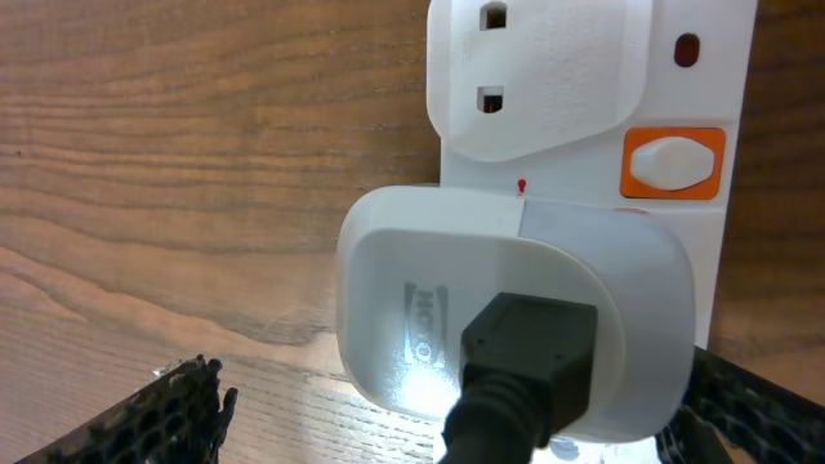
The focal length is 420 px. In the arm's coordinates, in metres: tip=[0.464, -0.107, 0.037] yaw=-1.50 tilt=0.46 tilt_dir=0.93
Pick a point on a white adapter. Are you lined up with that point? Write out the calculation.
White adapter: at (585, 89)
Spot straight below the gripper: (407, 383)
Error right in the image ≈ 0.034 m
Error up in the image ≈ 0.065 m
Image right, in the arm's axes = (cos(yaw), sin(yaw)) = (cos(-1.50), sin(-1.50)) = (0.071, -0.997)
Image up, in the arm's axes = (-sin(yaw), cos(yaw)) = (0.997, 0.071)
Move = error right · image right + error up · image up = 0.034 · (0.071, -0.997) + 0.065 · (0.997, 0.071) = (0.067, -0.029) m
Target = tip + move = (0.464, -0.107) + (0.067, -0.029) = (0.531, -0.136) m
Distance to move = √(0.067² + (-0.029)²) = 0.073 m
Lined up (within 0.02 m)? 0.073 ≥ 0.02, so no
